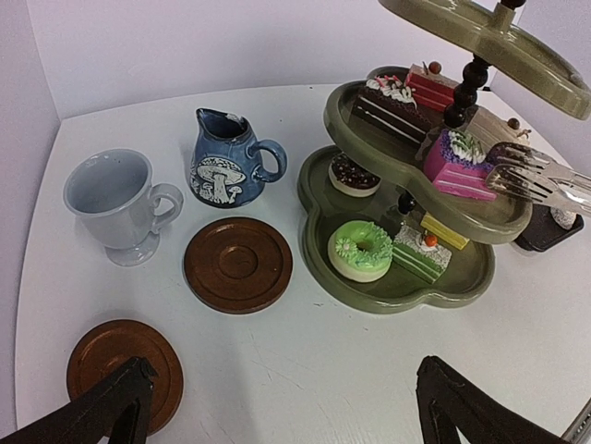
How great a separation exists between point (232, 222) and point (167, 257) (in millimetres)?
80

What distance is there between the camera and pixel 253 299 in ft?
0.94

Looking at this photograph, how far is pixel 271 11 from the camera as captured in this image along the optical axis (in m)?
0.47

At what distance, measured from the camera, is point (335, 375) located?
0.834 feet

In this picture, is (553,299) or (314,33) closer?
(553,299)

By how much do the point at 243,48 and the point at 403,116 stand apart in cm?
38.3

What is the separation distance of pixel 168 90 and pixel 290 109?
9.08 inches

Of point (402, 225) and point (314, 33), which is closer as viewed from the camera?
point (402, 225)

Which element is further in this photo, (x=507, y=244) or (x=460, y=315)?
(x=507, y=244)

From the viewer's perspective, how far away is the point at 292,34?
518 mm

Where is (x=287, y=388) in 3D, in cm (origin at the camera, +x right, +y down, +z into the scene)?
(0.2, 14.7, 24.3)

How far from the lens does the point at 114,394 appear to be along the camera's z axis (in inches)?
2.70

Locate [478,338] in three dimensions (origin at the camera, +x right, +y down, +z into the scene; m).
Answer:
(0.213, 0.134, 0.283)

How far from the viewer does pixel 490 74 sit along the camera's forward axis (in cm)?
76.4

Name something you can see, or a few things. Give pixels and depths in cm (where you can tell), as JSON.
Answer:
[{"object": "pink cake", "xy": [456, 173], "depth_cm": 21.4}, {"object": "white mug", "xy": [113, 203]}, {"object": "blue pot", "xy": [222, 165], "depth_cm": 32.9}]

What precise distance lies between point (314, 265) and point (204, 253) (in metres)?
0.11

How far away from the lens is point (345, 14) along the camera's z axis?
0.51 meters

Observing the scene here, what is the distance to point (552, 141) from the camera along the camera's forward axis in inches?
25.31
